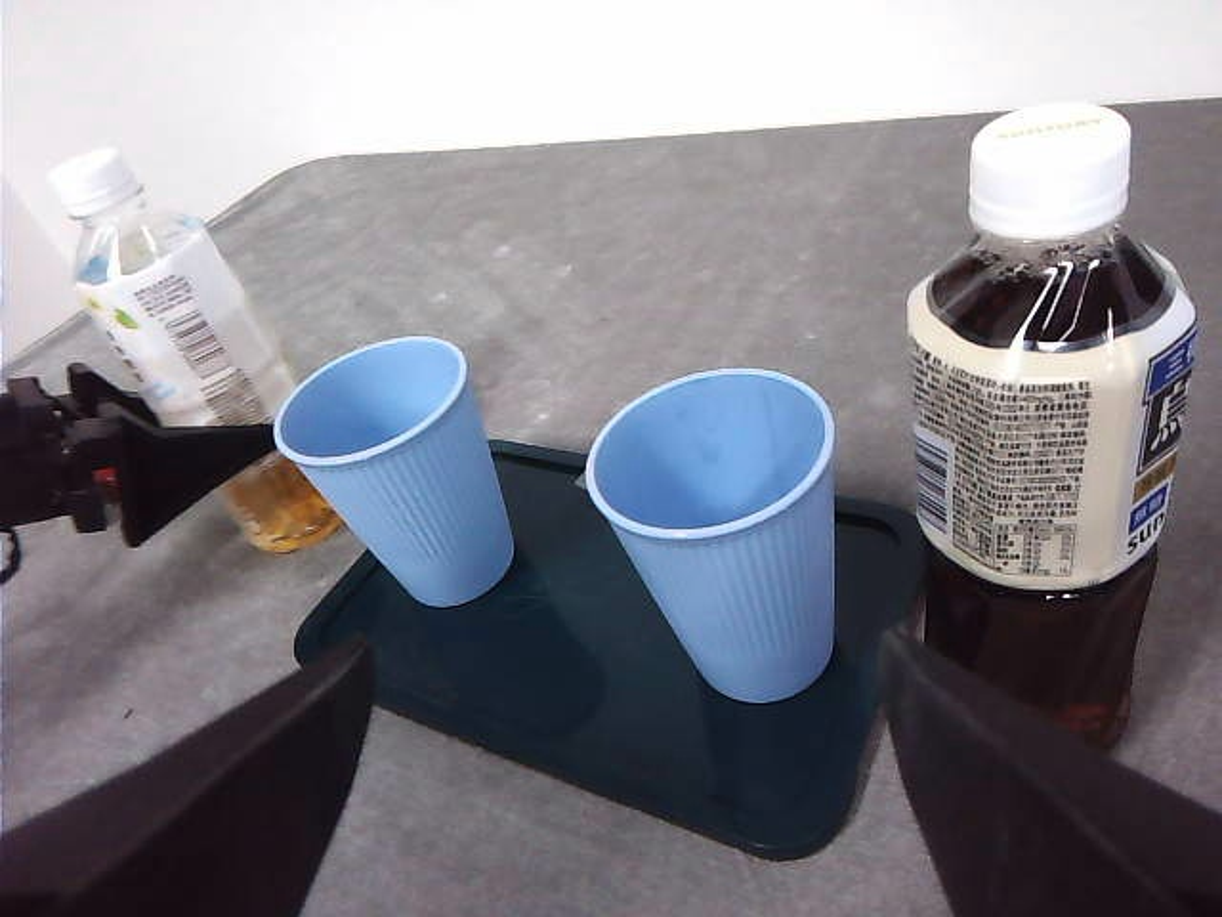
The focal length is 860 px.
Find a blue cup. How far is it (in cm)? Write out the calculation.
Pixel: (711, 472)
Edge pixels: (710, 371), (710, 684)
Size in the image = 684 − 371 = 313 px
True size ≈ 11.9 cm
Depth = focal length × true size / size in the image = 860 × 11.9 / 313 = 32.7 cm
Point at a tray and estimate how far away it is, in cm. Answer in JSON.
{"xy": [562, 673], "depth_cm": 36.2}
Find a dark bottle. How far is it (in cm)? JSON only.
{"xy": [1054, 333], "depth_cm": 18.5}
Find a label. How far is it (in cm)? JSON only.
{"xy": [1045, 449], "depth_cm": 19.7}
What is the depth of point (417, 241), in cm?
74.3
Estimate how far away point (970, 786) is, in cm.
9.6
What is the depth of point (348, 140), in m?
0.927
